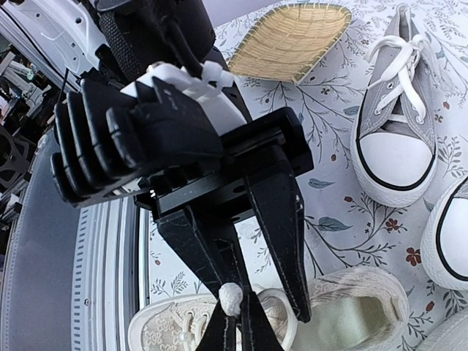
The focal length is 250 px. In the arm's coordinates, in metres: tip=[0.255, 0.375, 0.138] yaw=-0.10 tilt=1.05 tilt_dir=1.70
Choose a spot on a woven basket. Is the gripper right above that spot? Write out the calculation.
Woven basket: at (291, 38)
Where the gripper would land: (277, 304)
Gap right in the image ≈ 0.059 m
Gap up in the image ≈ 0.382 m
Image right, in the arm's axes = (cos(yaw), sin(yaw)) = (cos(-0.10), sin(-0.10)) = (0.995, -0.100)
Image up, in the arm's axes = (-sin(yaw), cos(yaw)) = (0.100, 0.995)
Move = gap right * image right + gap up * image up = 0.059 * (0.995, -0.100) + 0.382 * (0.100, 0.995) = (0.097, 0.374) m
Goal = tip + move = (0.255, 0.375) + (0.097, 0.374) = (0.352, 0.749) m
Distance to move = sqrt(0.097^2 + 0.374^2) = 0.386 m
Lined up (within 0.02 m)? 0.386 >= 0.02, so no
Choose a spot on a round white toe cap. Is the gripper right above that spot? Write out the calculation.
Round white toe cap: at (398, 159)
Where the gripper would land: (277, 304)
Gap right in the image ≈ 0.111 m
Gap up in the image ≈ 0.096 m
Image right, in the arm's axes = (cos(yaw), sin(yaw)) = (cos(-0.10), sin(-0.10)) = (0.995, -0.100)
Image up, in the arm's axes = (-sin(yaw), cos(yaw)) = (0.100, 0.995)
Move = gap right * image right + gap up * image up = 0.111 * (0.995, -0.100) + 0.096 * (0.100, 0.995) = (0.120, 0.084) m
Goal = tip + move = (0.255, 0.375) + (0.120, 0.084) = (0.375, 0.459) m
Distance to move = sqrt(0.120^2 + 0.084^2) = 0.146 m
Lined up (within 0.02 m)? 0.146 >= 0.02, so no
